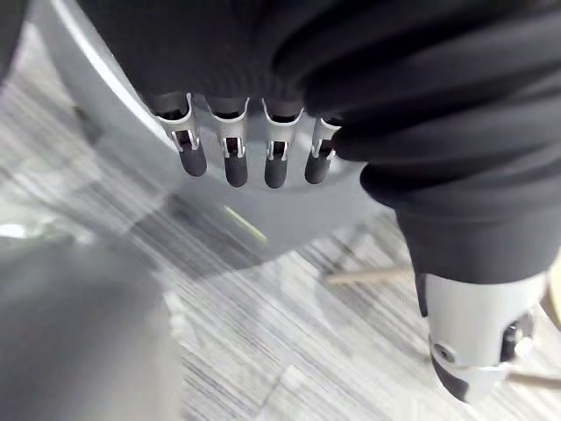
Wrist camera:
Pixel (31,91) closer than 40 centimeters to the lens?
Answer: No.
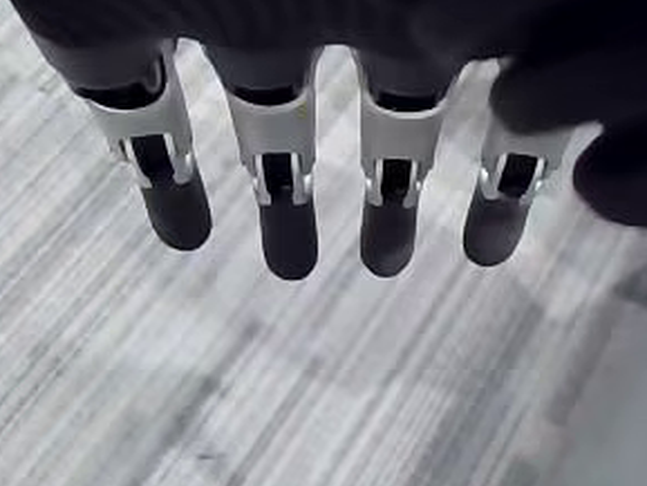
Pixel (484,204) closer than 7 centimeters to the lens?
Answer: No.
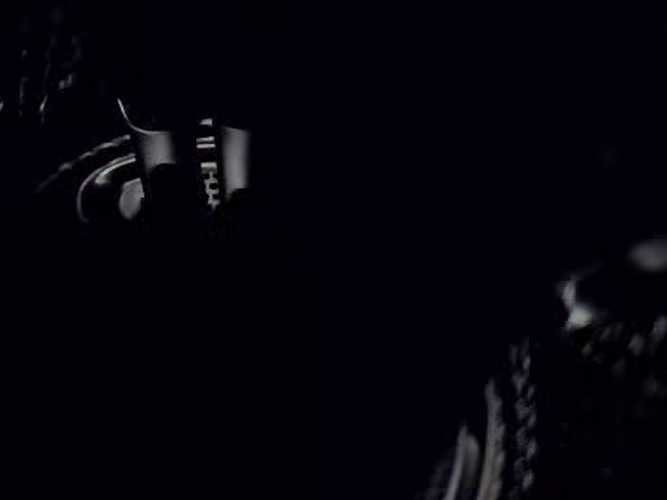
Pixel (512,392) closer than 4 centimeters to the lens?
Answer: No.
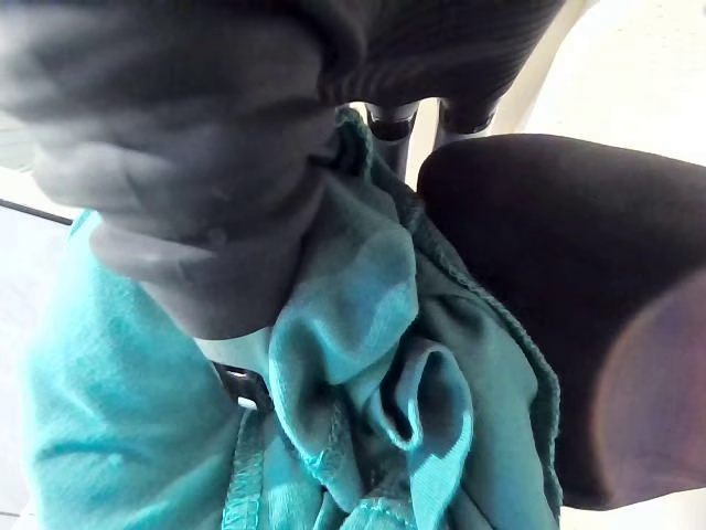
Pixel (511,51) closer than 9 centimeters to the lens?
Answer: Yes.
